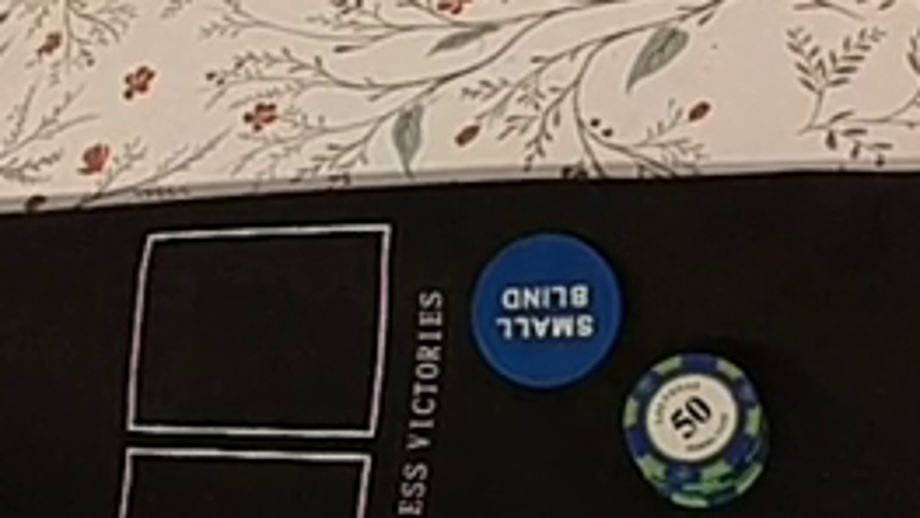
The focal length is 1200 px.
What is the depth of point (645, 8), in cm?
43.0
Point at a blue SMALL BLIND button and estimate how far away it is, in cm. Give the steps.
Pixel: (547, 309)
Edge pixels: (547, 236), (547, 390)
Size in pixels = 390 - 236 = 154 px
True size: about 4.9 cm
Distance from the camera = focal length * true size / size in pixels = 1200 * 4.9 / 154 = 38.2 cm
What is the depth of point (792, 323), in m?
0.362
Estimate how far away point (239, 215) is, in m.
0.408
